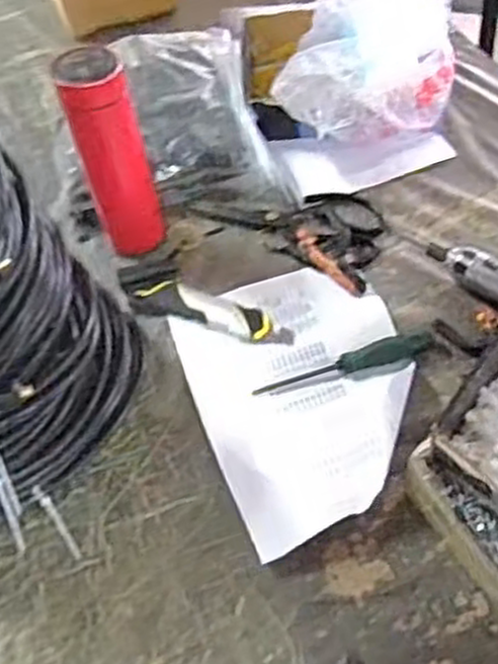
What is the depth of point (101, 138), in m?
0.780
